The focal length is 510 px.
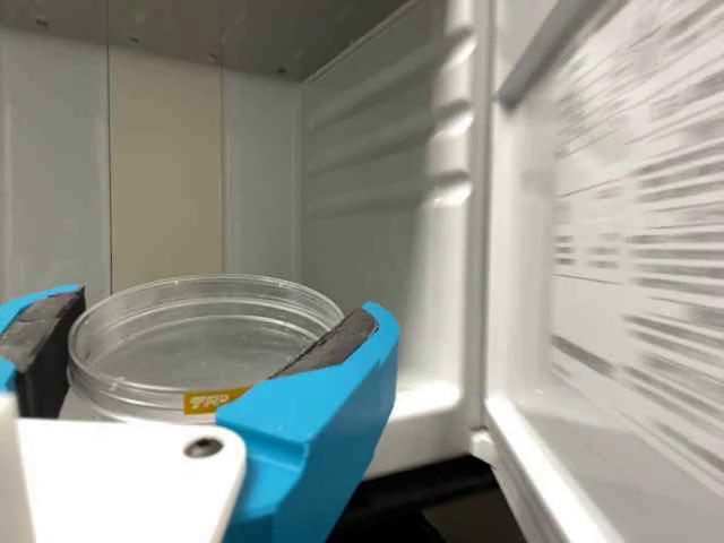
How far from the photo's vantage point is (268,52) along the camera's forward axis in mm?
479

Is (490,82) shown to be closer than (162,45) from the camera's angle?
Yes

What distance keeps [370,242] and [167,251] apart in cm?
20.5

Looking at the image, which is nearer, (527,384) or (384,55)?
(527,384)

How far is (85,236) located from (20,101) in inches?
4.79

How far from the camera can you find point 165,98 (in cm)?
48.0

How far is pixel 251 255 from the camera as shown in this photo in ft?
1.711

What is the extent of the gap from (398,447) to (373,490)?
0.088 ft

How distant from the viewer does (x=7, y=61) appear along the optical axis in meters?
0.420

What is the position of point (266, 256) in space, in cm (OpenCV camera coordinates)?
(-9.9, -1.5, 52.7)

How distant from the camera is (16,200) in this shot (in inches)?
16.89

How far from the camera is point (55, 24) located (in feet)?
1.378

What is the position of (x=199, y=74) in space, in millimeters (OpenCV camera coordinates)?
(-155, -189, 491)

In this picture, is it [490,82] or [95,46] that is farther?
[95,46]

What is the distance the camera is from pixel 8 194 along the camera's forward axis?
0.426 meters

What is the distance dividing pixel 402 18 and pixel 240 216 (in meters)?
0.247

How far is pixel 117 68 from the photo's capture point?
0.461m
